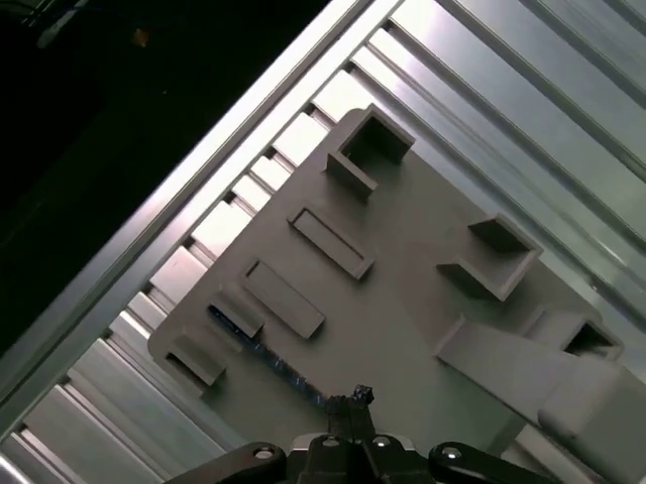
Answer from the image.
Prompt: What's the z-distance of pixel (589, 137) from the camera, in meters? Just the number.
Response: 0.269

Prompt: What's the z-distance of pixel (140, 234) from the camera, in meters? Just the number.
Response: 0.258

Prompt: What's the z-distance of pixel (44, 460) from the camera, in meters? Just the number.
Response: 0.251

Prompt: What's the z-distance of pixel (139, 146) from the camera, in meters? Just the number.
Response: 1.057

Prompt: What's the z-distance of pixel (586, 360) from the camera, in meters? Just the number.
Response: 0.127

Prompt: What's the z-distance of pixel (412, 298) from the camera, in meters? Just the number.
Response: 0.254

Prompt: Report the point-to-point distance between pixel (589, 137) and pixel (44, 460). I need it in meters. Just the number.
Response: 0.415

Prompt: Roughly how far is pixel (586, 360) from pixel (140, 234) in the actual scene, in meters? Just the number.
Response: 0.245

